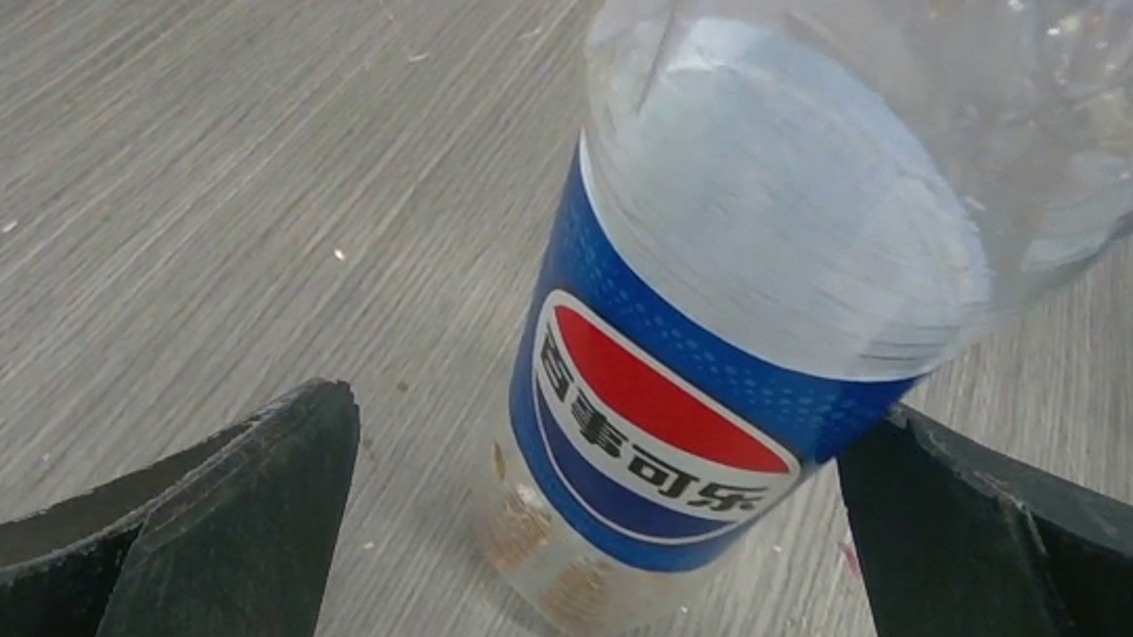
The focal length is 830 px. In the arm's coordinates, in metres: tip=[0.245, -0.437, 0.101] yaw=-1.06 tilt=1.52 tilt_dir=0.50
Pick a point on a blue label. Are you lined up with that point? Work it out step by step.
Blue label: pixel (662, 436)
Where the gripper would land if lowered vertically: (597, 406)
Gap right in the image ≈ 0.005 m
Gap up in the image ≈ -0.018 m
Image right, in the arm's axes = (cos(yaw), sin(yaw)) = (cos(-1.06), sin(-1.06)) = (0.489, -0.872)
Image up, in the arm's axes = (-sin(yaw), cos(yaw)) = (0.872, 0.489)
Move = gap right × image right + gap up × image up = 0.005 × (0.489, -0.872) + (-0.018) × (0.872, 0.489) = (-0.013, -0.013) m
Target = tip + move = (0.245, -0.437) + (-0.013, -0.013) = (0.232, -0.450) m
Length of the move = √((-0.013)² + (-0.013)²) = 0.018 m
Lined up (within 0.02 m)? 0.018 < 0.02, so yes
